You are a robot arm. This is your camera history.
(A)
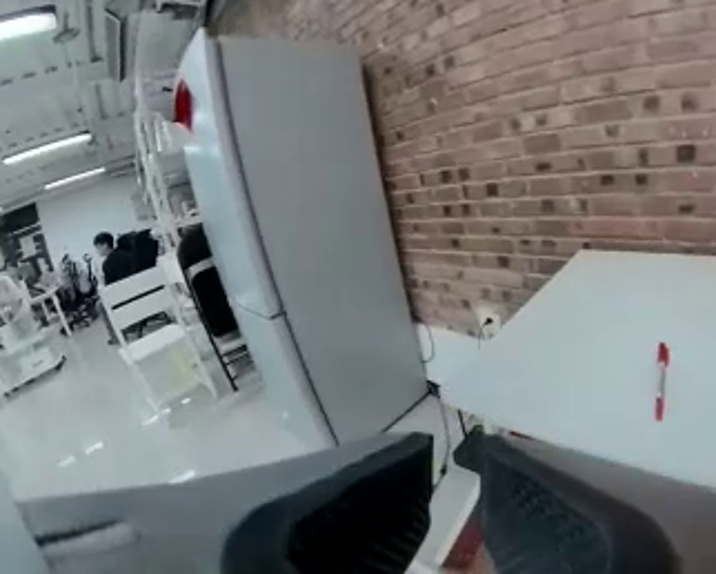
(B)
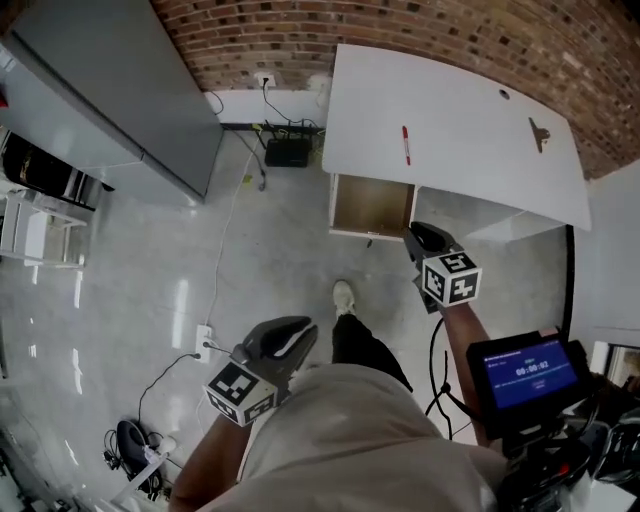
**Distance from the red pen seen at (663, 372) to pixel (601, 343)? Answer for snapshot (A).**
They're about 4.1 inches apart.

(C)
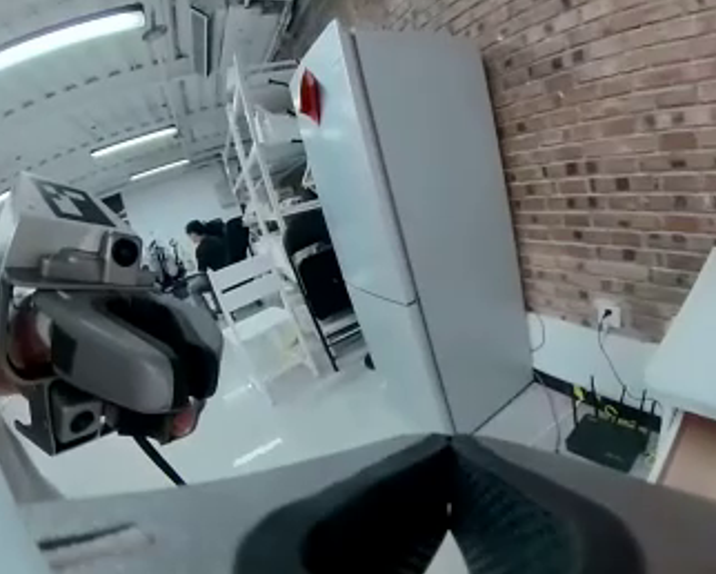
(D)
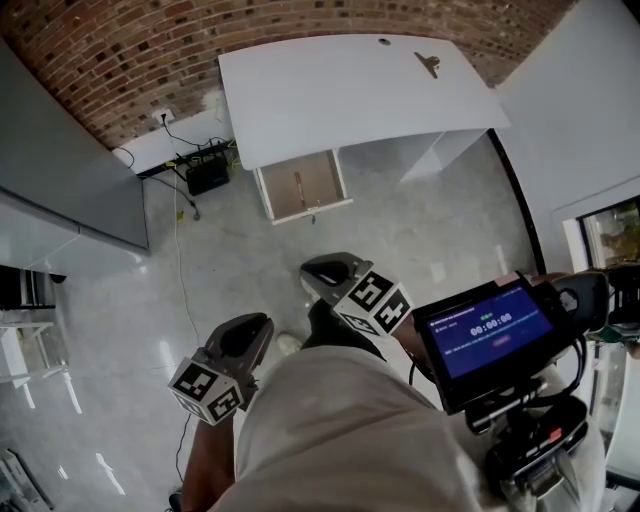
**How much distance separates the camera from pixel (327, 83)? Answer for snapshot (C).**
The depth is 37.6 inches.

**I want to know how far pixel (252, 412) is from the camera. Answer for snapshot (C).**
I'd say 82.7 inches.

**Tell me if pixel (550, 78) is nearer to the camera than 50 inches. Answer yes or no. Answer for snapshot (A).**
Yes

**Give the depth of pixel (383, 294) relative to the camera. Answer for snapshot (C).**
It's 47.2 inches away.

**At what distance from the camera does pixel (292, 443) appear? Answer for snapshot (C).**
It's about 67.9 inches away.

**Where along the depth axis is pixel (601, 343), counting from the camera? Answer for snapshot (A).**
15.7 inches or so.

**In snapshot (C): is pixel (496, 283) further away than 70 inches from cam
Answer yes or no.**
No

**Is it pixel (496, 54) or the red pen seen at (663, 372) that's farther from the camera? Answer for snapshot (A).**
Pixel (496, 54) is more distant.

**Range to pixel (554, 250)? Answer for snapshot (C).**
Its depth is about 44.8 inches.

